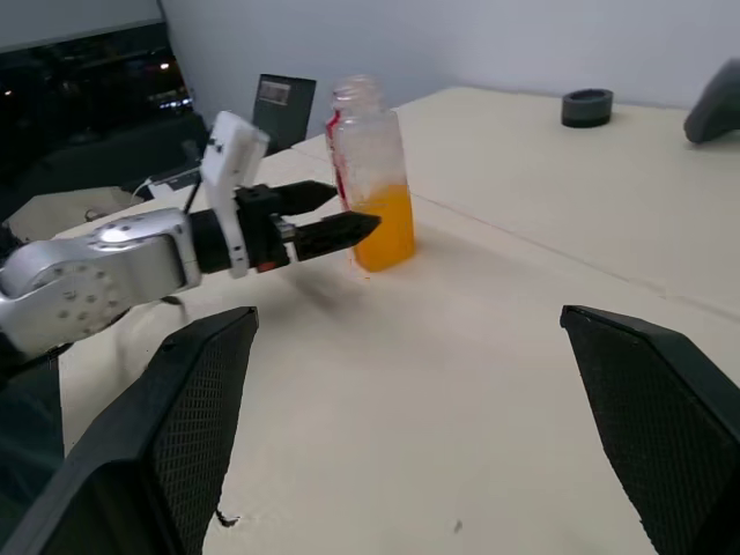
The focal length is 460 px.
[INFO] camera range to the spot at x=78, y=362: 0.361m
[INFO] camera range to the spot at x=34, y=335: 0.263m
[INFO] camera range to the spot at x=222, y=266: 0.330m
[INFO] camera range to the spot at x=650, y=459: 0.071m
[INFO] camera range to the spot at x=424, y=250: 0.406m
